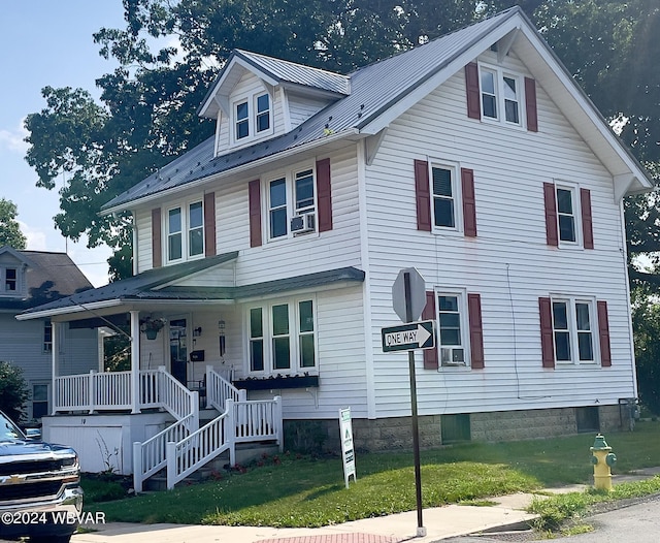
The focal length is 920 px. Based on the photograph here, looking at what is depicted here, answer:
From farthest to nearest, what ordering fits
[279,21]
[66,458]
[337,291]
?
[279,21], [337,291], [66,458]

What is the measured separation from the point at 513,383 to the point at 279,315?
5836 mm

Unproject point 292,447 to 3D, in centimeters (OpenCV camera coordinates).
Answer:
(-83, 388, 2033)

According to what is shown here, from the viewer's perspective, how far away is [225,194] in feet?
77.4

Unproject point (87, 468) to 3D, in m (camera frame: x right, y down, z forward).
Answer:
(-5.58, 4.51, 21.19)

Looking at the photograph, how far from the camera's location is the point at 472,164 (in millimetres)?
22141

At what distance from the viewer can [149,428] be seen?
67.5 ft

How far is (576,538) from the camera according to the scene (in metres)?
10.9

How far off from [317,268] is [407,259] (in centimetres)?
204

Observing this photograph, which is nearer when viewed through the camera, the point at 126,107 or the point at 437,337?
the point at 437,337

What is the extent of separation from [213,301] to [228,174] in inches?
126

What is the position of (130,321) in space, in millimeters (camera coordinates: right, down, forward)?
(-4936, 1237, 22812)

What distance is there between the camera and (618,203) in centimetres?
2597

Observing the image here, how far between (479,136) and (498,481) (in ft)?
32.6

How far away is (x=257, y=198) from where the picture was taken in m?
22.4

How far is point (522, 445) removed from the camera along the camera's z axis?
21.0 meters

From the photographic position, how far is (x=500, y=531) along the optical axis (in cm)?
1183

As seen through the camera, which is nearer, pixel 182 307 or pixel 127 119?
pixel 182 307

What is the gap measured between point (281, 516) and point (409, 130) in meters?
10.5

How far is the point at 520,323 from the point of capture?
22.5 metres

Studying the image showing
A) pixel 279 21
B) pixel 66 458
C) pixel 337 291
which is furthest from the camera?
pixel 279 21

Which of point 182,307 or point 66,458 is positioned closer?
point 66,458

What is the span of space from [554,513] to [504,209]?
1174cm
